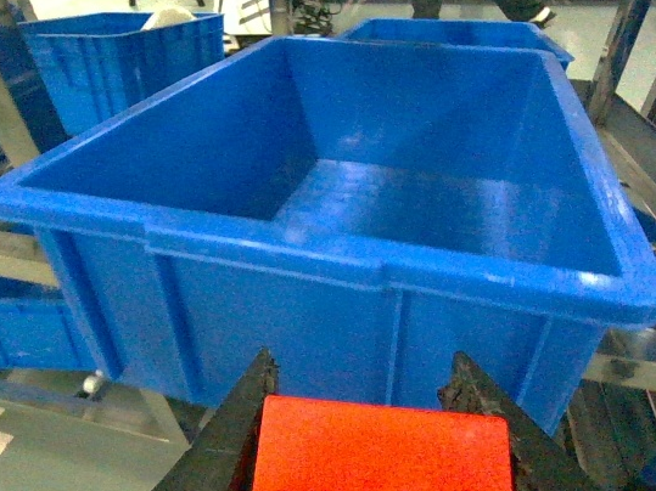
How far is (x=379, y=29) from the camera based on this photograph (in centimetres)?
97.5

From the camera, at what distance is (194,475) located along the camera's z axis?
0.202 ft

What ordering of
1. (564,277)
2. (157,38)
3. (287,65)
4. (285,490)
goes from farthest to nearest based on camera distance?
(157,38) → (287,65) → (564,277) → (285,490)

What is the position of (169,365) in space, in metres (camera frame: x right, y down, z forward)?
(-0.106, 0.081, 0.322)

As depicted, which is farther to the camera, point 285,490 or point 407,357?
point 407,357

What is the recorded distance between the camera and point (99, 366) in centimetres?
34.7

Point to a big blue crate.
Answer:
(330, 187)

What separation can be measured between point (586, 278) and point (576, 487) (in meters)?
0.159

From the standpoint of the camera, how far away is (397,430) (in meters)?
0.068

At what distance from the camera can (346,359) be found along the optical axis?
263mm

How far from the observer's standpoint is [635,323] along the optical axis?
196 mm

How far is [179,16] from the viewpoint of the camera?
3.177 feet

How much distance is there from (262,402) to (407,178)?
0.622m

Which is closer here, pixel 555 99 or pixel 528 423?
pixel 528 423

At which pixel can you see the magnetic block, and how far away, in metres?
(385, 472), 0.063 metres

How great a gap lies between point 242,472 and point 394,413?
0.023 meters

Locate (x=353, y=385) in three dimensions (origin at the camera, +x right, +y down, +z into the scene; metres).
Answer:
(0.015, 0.079, 0.274)

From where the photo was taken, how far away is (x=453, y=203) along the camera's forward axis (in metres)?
0.620

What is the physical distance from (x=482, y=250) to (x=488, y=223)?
0.061 meters
